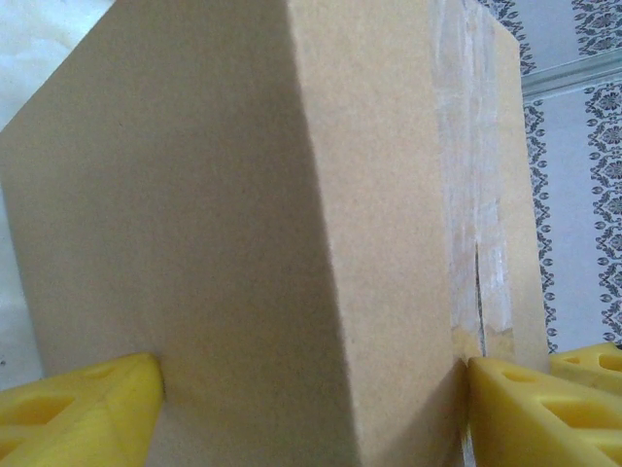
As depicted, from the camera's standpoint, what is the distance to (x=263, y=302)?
0.060 metres

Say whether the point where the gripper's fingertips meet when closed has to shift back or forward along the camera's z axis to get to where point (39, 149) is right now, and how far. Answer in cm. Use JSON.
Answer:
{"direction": "forward", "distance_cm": 1.9}

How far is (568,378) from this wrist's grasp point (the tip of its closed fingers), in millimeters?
121

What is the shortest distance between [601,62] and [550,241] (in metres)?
0.311

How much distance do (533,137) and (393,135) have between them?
0.785 meters

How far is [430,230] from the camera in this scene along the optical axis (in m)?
0.071

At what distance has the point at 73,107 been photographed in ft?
0.298

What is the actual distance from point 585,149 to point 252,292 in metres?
0.789

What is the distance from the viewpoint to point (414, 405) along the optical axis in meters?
0.066

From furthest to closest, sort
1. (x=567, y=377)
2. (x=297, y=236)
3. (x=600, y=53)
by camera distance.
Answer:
(x=600, y=53) > (x=567, y=377) > (x=297, y=236)

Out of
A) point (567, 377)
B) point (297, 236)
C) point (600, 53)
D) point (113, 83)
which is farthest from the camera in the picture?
point (600, 53)

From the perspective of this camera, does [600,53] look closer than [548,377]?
No

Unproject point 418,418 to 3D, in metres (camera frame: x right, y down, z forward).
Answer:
(0.020, 0.032, 0.068)

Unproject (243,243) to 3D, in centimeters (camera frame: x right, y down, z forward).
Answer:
(-1.0, 0.1, 6.1)

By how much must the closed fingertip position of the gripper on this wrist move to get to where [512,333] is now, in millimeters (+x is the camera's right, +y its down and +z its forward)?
(59, -6, 16)

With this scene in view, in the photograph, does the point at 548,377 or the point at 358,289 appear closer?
the point at 358,289

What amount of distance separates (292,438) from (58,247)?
9.5 centimetres

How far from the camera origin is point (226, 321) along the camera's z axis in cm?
6.7

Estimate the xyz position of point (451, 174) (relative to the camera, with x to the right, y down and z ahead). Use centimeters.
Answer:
(3.1, -1.3, 7.9)

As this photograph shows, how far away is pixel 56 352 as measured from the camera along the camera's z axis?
5.41 inches

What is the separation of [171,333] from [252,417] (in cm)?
2.5

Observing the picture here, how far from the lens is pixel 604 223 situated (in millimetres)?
624

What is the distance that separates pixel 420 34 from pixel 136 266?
0.075 metres

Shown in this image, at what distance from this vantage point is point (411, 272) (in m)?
0.066

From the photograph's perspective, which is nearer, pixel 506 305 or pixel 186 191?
pixel 186 191

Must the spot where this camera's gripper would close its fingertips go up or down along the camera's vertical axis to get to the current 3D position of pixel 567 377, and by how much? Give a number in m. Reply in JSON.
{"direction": "down", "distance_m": 0.022}

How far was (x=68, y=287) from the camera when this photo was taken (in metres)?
0.117
